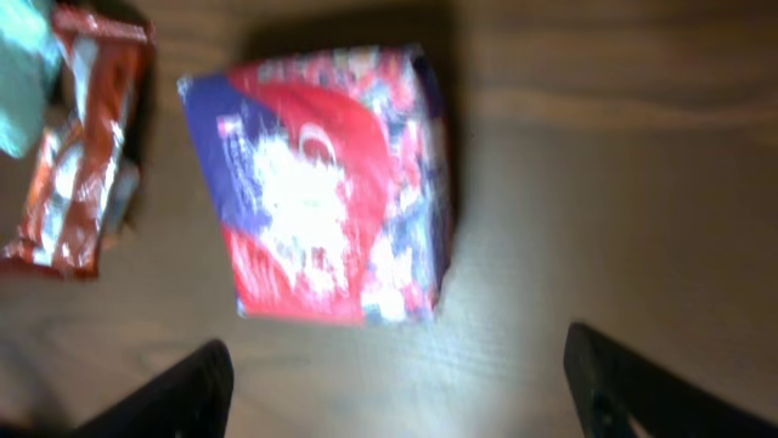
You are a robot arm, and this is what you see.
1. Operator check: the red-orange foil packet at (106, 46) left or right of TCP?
Pretty sure it's left.
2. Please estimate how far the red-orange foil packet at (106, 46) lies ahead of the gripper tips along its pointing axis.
16.7 cm or so.
